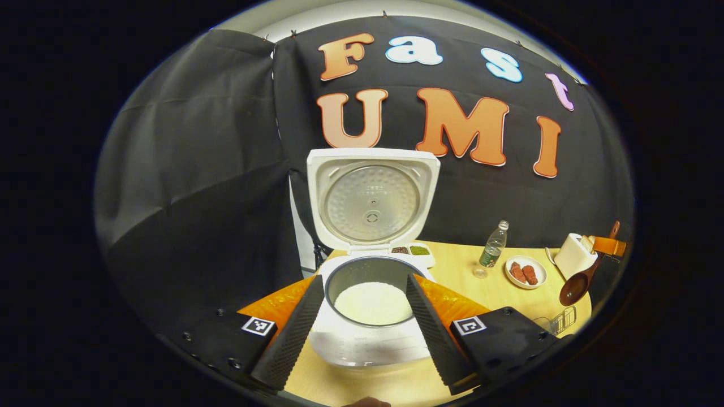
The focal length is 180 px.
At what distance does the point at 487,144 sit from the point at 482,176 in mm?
137

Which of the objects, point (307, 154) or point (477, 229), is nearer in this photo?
point (477, 229)

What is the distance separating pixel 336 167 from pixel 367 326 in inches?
11.56

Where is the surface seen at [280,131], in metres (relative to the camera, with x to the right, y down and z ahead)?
(-0.426, -0.430, 0.805)

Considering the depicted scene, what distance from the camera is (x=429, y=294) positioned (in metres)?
0.11

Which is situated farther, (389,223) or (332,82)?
(332,82)

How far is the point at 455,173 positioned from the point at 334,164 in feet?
1.64

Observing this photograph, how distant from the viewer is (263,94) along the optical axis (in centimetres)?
63.7

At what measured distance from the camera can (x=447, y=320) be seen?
72 mm

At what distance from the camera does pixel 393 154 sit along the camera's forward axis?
288 millimetres

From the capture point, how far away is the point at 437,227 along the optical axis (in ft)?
2.33

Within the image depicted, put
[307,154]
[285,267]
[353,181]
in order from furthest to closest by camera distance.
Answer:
[285,267] → [307,154] → [353,181]

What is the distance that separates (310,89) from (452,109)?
64.7cm

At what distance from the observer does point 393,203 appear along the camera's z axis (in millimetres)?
352

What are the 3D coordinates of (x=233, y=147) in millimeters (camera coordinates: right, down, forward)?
(-497, -253, 540)

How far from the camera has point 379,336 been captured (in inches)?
7.38

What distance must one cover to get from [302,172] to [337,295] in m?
0.73

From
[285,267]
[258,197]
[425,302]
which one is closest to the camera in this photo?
[425,302]

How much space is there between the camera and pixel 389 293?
38.8cm

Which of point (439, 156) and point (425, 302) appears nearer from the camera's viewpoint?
point (425, 302)

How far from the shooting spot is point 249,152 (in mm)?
623

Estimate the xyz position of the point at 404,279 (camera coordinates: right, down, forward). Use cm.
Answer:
(9.8, 19.7, 37.7)

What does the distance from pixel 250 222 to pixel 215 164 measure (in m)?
0.33
